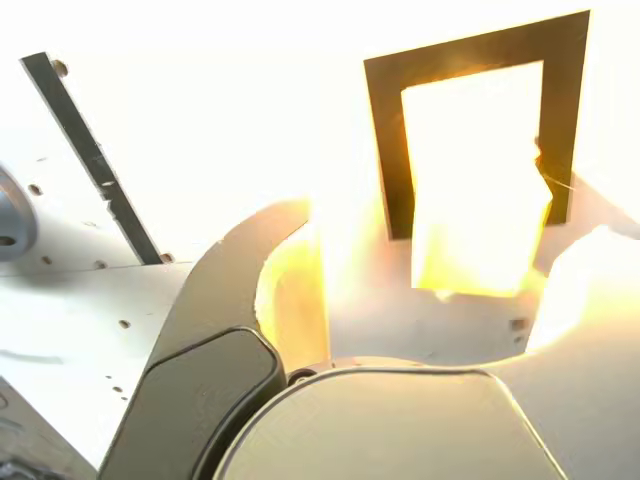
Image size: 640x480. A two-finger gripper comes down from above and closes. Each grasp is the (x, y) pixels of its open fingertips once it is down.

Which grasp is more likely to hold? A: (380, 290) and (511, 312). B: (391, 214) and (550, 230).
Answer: B

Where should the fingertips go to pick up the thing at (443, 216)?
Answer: [[394, 213], [547, 234]]

